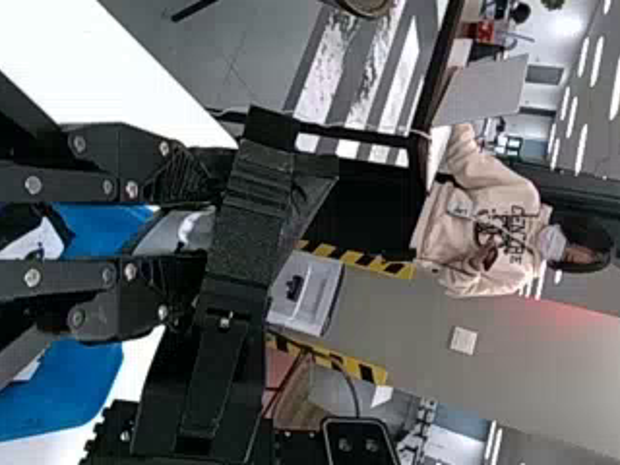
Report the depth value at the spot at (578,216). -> 59.9 inches.
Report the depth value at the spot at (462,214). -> 61.2 inches.
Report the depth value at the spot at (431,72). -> 49.8 inches.
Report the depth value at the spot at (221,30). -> 69.6 inches.
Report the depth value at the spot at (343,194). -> 72.6 inches.
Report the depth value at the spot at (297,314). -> 99.9 inches.
